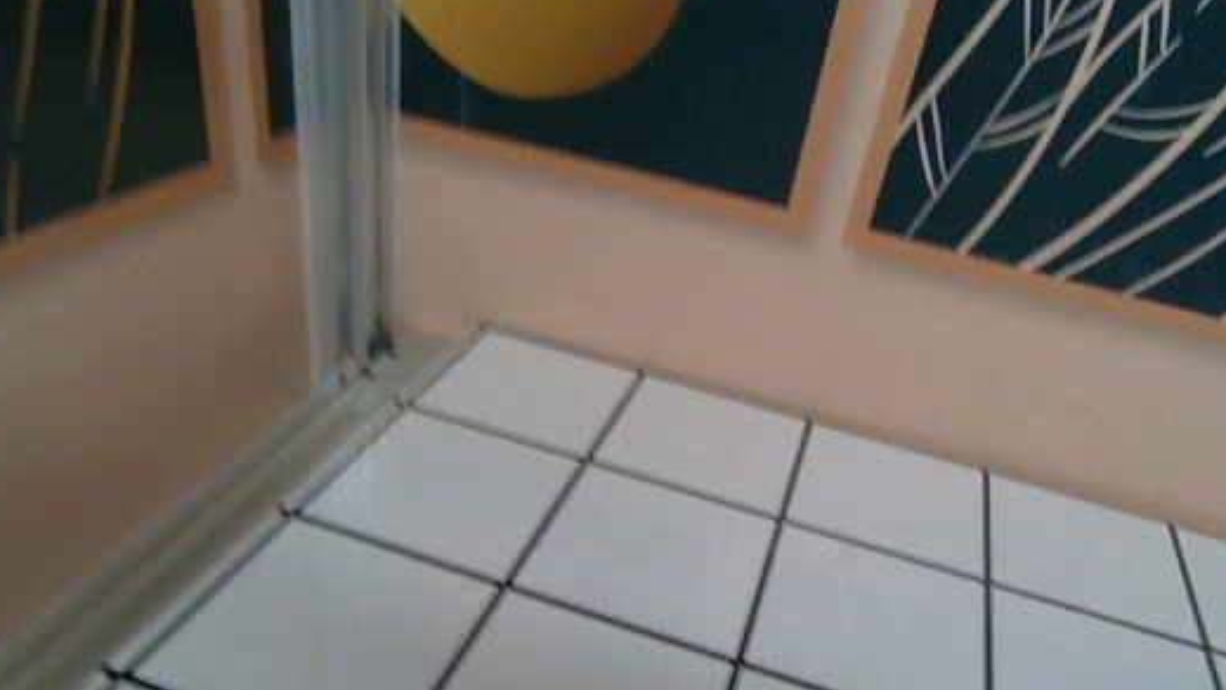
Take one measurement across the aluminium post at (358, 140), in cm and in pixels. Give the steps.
True size ≈ 5.2 cm
Edge pixels: (299, 143), (396, 139)
Size in the image = √((396 - 299)² + (143 - 139)²) = 97 px
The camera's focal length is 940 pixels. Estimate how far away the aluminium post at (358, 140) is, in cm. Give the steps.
Distance = focal length · true size / size in the image = 940 · 5.2 / 97 = 50.4 cm
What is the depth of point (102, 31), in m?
0.347
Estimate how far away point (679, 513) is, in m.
0.442
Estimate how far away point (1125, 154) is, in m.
0.422
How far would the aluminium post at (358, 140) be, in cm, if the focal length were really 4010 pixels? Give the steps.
Distance = focal length · true size / size in the image = 4010 · 5.2 / 97 = 215.0 cm
